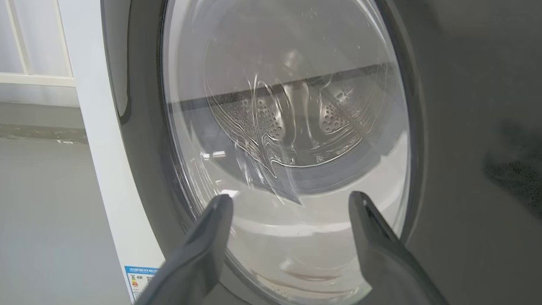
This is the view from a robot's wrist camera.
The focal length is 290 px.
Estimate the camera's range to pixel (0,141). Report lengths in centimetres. roughly 114.7 centimetres
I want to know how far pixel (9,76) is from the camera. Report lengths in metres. roughly 1.120 metres
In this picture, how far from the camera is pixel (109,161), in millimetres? roughly 422 millimetres
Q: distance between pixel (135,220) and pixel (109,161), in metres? roughly 0.103 metres
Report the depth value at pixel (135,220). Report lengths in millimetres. roughly 467 millimetres
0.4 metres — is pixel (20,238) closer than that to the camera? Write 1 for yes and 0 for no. 0
